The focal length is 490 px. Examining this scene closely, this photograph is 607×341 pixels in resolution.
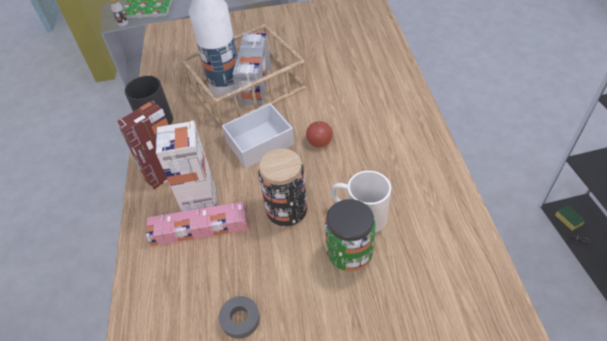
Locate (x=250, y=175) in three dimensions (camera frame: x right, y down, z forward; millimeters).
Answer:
(-118, 10, 1071)

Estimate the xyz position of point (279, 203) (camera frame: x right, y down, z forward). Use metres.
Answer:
(-0.046, 0.062, 0.913)

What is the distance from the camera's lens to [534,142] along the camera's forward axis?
2279 millimetres

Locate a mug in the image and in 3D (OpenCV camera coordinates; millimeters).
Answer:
[369,192], at (131, 44, 978)

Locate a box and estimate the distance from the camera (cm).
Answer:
(145, 140), 96.5 cm

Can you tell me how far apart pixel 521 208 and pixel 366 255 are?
1.414 m

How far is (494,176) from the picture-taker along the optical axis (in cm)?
216.4

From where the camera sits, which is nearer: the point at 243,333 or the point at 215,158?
the point at 243,333

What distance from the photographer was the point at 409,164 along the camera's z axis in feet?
3.485

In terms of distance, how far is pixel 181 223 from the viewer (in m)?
0.956

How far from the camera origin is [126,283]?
916mm

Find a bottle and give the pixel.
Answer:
[214,36]

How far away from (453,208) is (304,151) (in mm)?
343

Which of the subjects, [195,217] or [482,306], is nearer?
[482,306]

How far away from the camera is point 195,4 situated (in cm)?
105.5

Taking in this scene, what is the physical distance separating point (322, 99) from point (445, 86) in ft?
5.051

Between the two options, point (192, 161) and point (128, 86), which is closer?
point (192, 161)

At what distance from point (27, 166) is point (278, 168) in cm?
200.4

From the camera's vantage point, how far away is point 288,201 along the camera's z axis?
0.909 meters

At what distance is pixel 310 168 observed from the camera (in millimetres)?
1073
